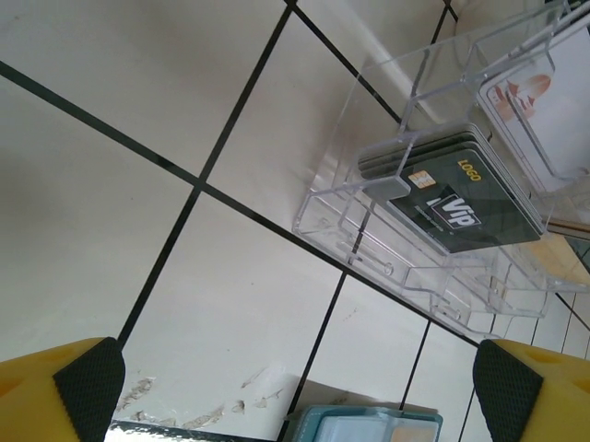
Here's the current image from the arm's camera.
the spot at pixel (201, 126)/the spot at pixel (348, 344) closer to camera: spot at pixel (201, 126)
the spot at pixel (416, 174) depth value (inches): 6.2
camera-to-spot at pixel (203, 202) distance (inches): 6.1
farther from camera (the spot at pixel (338, 372) vs the spot at pixel (416, 388)): spot at pixel (416, 388)
the spot at pixel (429, 201) distance from lens (inches): 6.7
